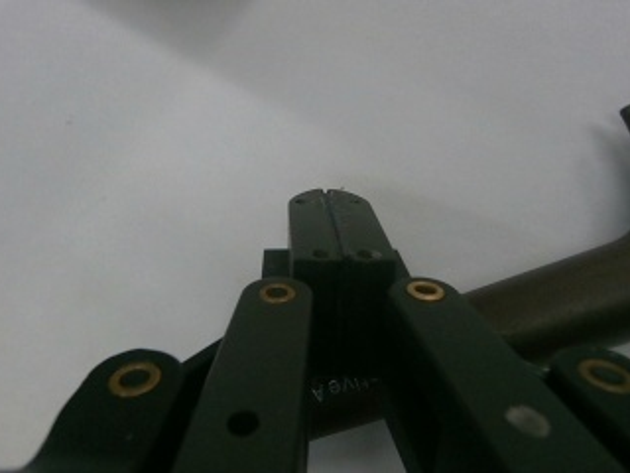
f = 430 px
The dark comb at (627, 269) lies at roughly 7.8cm from the camera.
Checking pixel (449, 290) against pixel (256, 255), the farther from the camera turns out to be pixel (256, 255).
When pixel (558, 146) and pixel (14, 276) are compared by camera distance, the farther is pixel (14, 276).
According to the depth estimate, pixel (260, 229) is 11.7cm from the camera.
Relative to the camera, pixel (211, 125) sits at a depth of 12.8cm.
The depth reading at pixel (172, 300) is 11.9cm.
